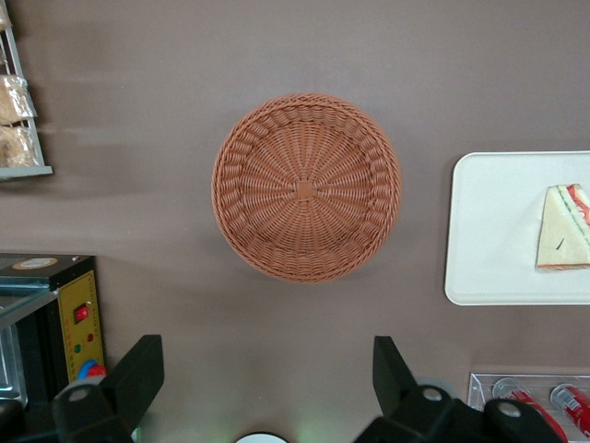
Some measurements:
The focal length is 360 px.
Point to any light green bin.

No light green bin in this image

Any tray in view?

Yes

